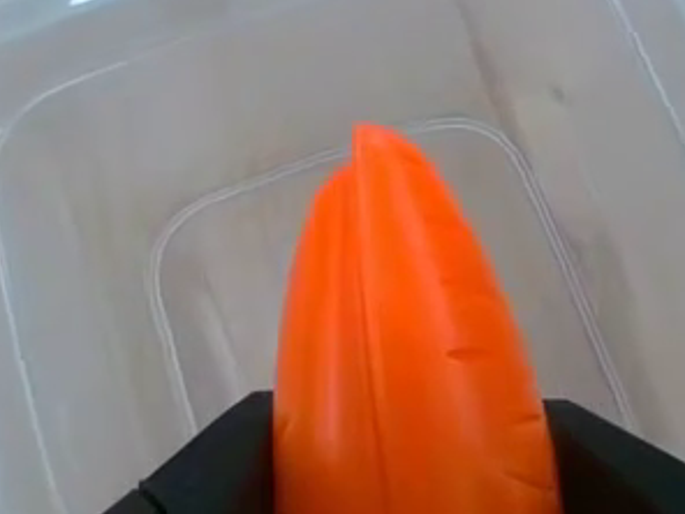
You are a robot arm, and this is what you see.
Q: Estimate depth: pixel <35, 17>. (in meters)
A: Approximately 0.174 meters.
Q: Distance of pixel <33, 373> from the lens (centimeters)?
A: Approximately 15.4 centimeters.
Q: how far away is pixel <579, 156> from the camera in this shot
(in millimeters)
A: Approximately 155 millimeters.
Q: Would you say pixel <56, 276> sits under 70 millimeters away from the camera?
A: No.
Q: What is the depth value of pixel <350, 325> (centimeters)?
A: Approximately 8.9 centimeters.
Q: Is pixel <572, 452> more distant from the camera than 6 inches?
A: No.
